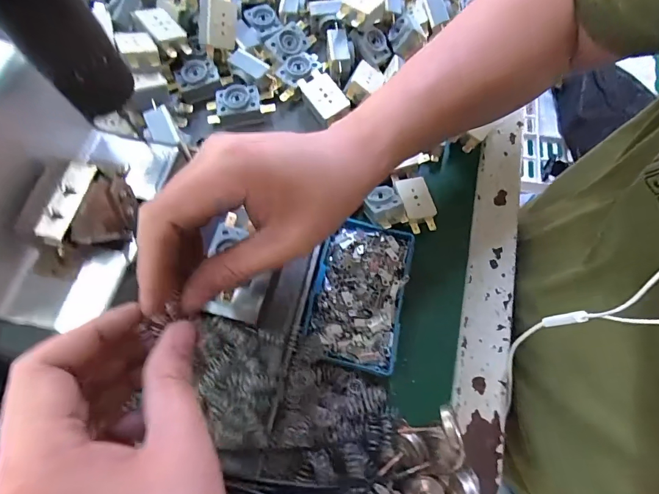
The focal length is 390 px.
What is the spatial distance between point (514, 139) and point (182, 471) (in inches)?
15.04

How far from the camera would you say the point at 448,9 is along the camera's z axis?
1.237 feet

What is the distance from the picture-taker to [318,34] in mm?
369

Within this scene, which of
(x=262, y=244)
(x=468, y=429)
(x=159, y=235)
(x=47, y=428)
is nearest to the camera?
(x=47, y=428)

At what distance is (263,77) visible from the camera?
1.100 ft

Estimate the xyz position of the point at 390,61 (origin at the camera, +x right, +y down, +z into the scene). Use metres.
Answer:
(0.057, -0.174, 0.365)

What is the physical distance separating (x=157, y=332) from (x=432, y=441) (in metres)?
0.187

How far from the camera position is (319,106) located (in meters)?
0.325

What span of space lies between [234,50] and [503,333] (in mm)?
329

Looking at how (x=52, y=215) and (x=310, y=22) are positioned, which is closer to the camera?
(x=52, y=215)

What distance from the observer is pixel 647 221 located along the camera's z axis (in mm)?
243

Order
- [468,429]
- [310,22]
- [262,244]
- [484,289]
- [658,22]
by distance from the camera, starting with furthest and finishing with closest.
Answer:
[310,22]
[484,289]
[468,429]
[658,22]
[262,244]

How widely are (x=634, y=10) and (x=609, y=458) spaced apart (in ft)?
0.882

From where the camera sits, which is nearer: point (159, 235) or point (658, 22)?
point (159, 235)

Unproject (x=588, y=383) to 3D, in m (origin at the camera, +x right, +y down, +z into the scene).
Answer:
(0.173, 0.091, 0.260)

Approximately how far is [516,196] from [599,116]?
355mm

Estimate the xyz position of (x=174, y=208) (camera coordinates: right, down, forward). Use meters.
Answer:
(-0.063, -0.016, 0.160)

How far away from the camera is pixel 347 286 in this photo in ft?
1.010

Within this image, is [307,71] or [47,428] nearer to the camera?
[47,428]

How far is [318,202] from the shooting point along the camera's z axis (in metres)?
0.188

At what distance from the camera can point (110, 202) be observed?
8.50 inches

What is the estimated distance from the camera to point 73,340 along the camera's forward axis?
147 millimetres

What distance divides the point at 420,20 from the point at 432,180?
0.162 m
